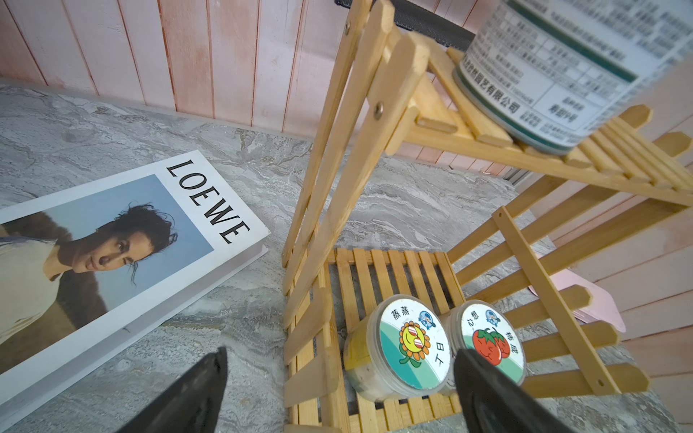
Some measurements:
forward reach from the gripper tips to the sunflower-lidded jar at 398,357: 7.6 centimeters
side offset from the fingertips to the sunflower-lidded jar at 398,357: right 5.0 centimeters
